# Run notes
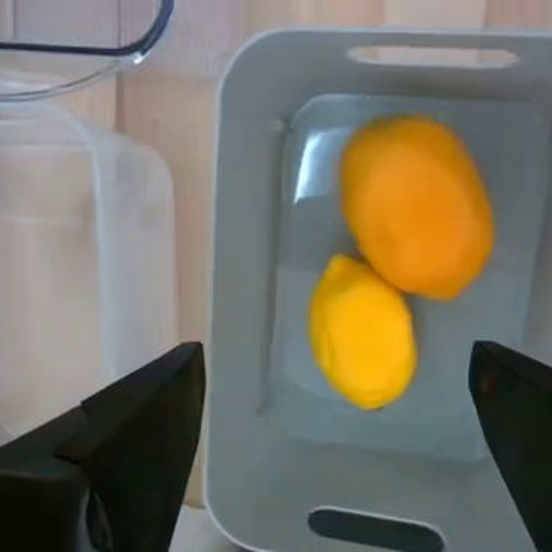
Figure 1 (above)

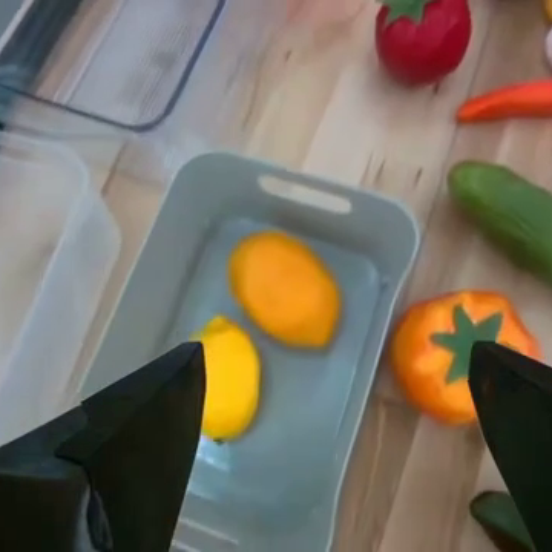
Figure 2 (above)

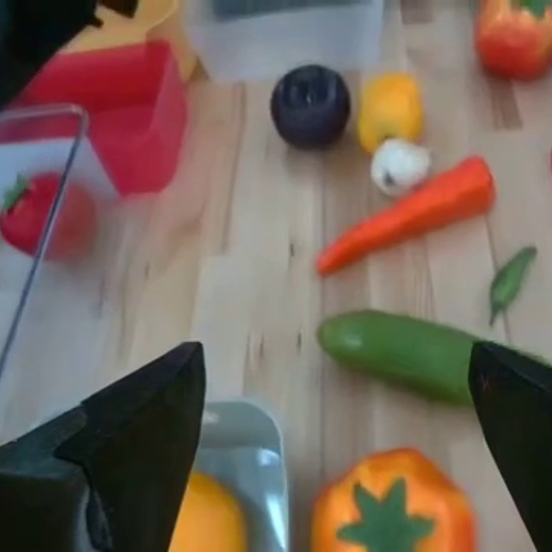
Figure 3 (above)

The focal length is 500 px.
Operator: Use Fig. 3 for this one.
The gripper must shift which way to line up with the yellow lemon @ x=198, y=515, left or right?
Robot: Left, that's it.
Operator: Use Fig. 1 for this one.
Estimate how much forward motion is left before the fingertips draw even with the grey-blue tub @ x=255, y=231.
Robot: Roughly 118 millimeters ahead of the tips.
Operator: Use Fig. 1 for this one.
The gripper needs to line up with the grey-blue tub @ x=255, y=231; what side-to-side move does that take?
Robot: My estimate is 27 millimeters left.
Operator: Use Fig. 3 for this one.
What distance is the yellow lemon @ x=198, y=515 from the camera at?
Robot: It's roughly 249 millimeters from the lens.
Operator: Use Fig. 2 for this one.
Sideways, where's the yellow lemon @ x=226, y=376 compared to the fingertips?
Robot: My estimate is 47 millimeters left.
